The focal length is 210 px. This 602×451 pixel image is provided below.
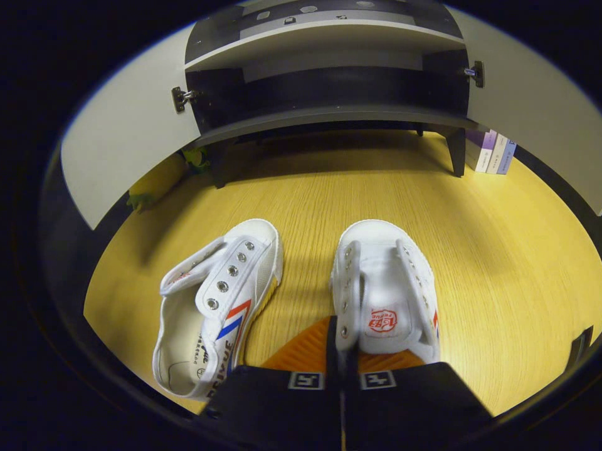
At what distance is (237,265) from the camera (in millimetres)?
162

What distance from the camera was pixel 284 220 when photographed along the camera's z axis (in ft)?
0.909

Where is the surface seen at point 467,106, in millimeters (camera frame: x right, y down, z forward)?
(241, -220, 172)

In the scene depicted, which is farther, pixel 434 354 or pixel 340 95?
pixel 340 95

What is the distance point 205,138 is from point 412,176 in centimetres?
36.9

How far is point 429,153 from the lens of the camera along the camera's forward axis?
1.159 ft

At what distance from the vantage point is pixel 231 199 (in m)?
0.350

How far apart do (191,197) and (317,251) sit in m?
0.341

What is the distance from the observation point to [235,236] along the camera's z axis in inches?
8.04

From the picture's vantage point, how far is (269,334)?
0.164 m

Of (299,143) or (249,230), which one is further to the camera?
(299,143)

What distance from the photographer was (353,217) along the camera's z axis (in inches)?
9.97

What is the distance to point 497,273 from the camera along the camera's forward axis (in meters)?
0.137

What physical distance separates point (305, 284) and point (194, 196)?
1.146 feet

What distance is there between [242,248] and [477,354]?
24.9 cm

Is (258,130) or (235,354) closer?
(235,354)

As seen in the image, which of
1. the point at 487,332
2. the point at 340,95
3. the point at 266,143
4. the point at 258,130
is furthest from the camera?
the point at 266,143

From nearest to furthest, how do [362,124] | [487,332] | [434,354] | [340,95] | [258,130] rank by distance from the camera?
[434,354] → [487,332] → [258,130] → [340,95] → [362,124]

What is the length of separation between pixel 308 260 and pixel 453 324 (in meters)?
0.170

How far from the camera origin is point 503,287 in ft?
0.401

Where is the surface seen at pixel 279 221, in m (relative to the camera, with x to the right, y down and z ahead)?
(-0.029, -0.006, 0.277)

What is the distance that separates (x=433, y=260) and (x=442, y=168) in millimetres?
252

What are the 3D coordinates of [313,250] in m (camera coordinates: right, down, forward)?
(0.014, 0.032, 0.227)
